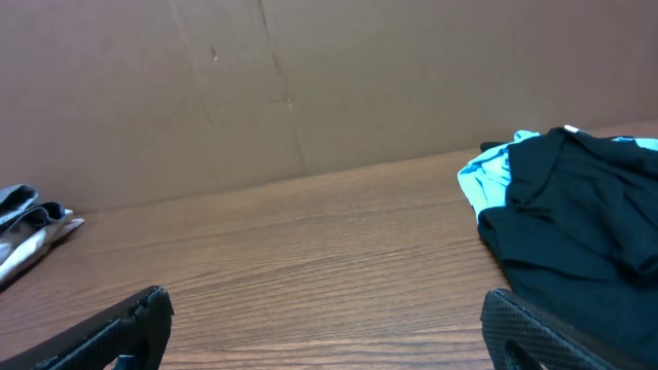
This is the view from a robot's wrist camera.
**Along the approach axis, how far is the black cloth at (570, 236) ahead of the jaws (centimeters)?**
20.1 centimetres.

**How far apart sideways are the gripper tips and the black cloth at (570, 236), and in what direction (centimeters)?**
Right: 23.6 centimetres.

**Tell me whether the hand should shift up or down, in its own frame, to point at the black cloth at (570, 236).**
Down.

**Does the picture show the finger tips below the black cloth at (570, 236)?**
Yes.

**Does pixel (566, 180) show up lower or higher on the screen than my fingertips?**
Higher.

